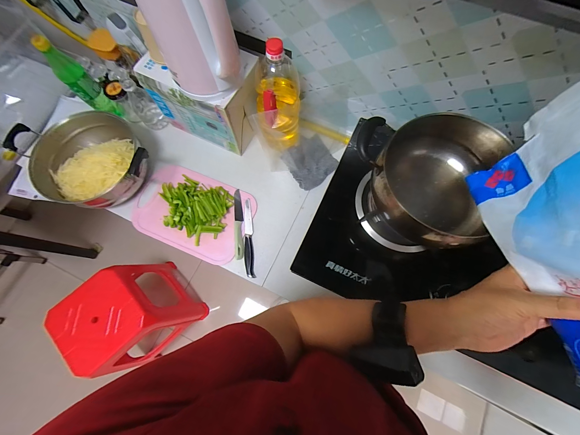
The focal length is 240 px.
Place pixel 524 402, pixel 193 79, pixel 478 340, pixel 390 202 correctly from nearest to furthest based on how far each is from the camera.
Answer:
pixel 478 340
pixel 390 202
pixel 193 79
pixel 524 402

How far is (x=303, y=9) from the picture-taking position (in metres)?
0.47

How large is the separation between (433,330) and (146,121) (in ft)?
2.72

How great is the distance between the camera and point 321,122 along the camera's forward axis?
692 mm

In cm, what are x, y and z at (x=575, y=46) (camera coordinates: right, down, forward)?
(40.8, -24.5, 34.9)

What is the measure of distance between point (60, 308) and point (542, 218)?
1.29m

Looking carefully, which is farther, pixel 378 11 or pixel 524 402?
pixel 524 402

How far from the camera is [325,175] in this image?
26.82 inches

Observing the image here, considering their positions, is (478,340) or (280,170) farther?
(280,170)

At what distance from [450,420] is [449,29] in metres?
1.78

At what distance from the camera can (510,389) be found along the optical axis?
62.8 cm

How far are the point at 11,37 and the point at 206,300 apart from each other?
1.22 meters

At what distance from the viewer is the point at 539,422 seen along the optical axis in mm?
568

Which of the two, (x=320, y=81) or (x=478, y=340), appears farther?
(x=320, y=81)

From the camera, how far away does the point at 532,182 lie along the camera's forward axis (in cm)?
27.1

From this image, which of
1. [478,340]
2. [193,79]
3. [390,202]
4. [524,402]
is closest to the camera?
[478,340]

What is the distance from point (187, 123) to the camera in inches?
26.63

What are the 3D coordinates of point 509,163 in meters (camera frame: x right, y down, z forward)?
(0.272, -0.067, 0.303)

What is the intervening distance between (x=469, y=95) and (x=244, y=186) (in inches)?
21.73

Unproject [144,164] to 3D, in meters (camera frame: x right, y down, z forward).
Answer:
(-0.393, -0.144, 0.657)

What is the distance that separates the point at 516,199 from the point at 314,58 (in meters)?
0.48

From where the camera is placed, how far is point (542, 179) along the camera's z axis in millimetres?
263

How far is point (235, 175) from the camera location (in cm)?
71.2
